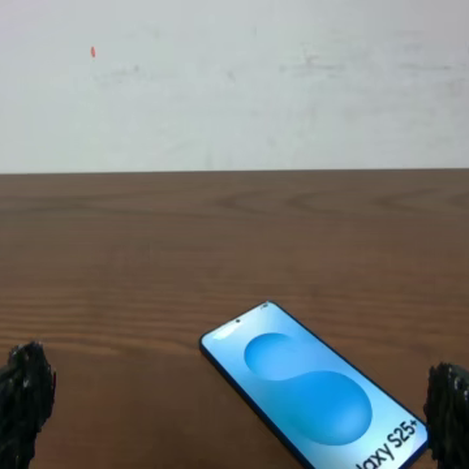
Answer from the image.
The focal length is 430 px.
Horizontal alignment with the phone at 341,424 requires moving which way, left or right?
Right

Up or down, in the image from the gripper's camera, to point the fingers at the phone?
Down

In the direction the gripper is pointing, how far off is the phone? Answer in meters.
0.111 m

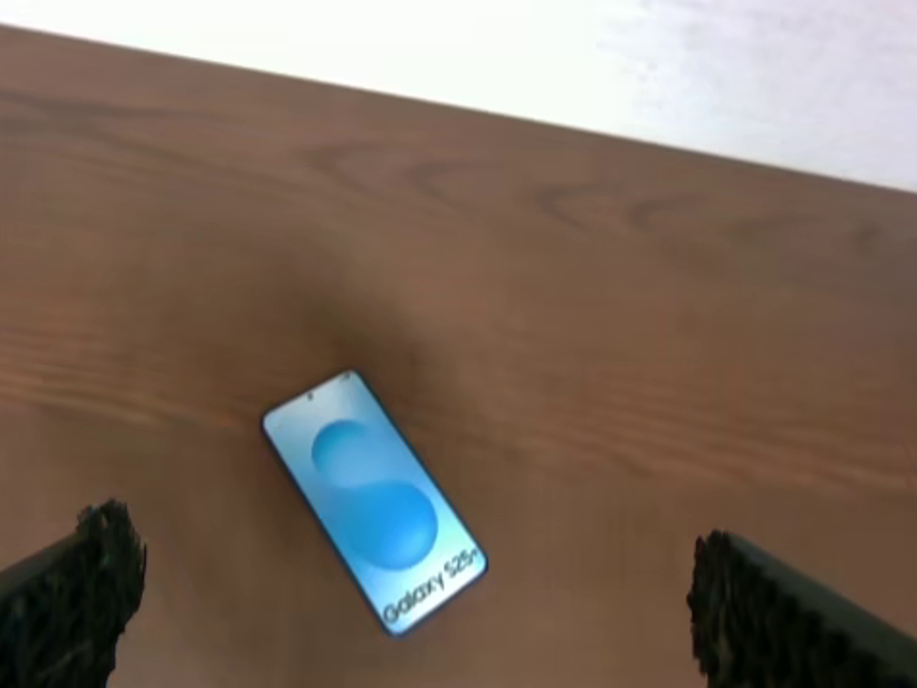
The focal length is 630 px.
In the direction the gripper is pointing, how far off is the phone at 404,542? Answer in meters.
0.214 m

